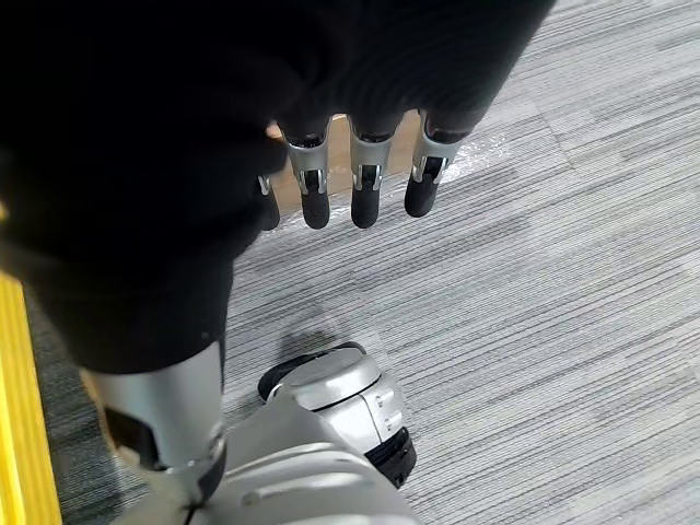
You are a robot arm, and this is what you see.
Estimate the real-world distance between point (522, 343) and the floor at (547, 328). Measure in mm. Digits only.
51

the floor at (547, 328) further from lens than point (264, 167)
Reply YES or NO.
YES

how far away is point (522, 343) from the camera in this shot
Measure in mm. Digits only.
542

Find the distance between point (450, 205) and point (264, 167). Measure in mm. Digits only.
587

